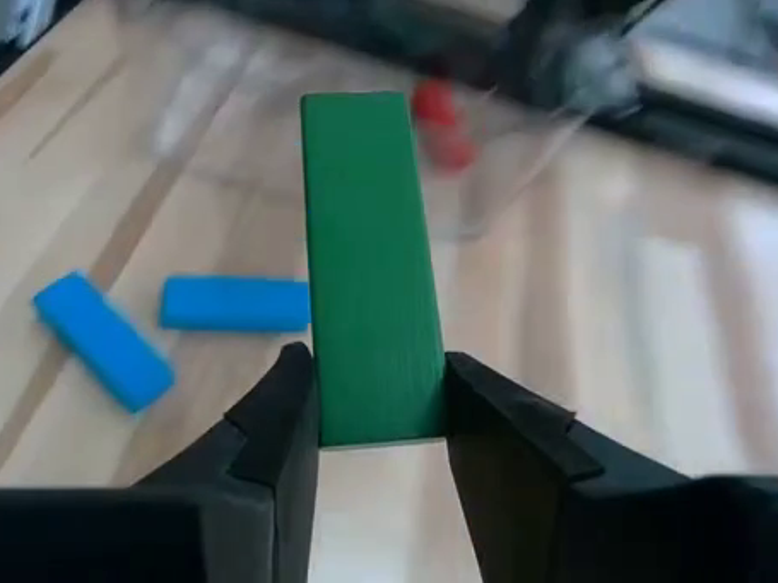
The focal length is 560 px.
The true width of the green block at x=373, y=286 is 1 in.
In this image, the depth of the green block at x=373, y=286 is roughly 4 in.
